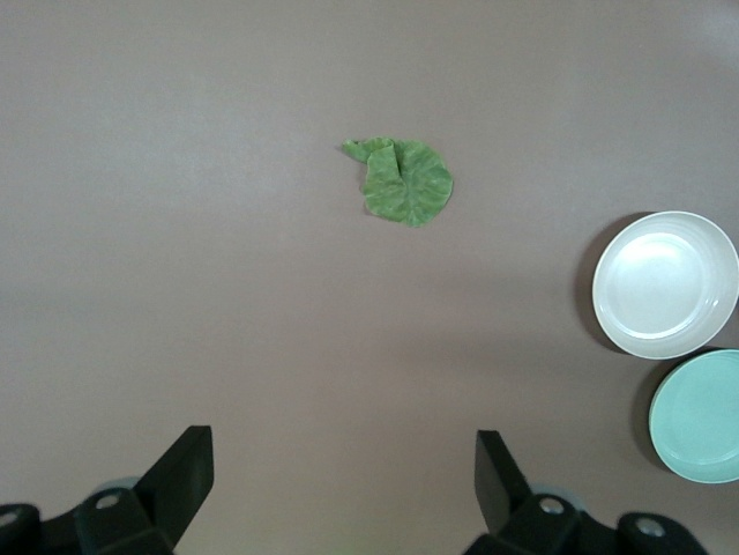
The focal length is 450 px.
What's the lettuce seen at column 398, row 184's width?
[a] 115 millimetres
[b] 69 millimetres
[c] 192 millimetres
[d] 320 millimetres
a
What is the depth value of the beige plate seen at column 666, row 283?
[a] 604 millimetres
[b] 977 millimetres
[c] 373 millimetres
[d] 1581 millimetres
a
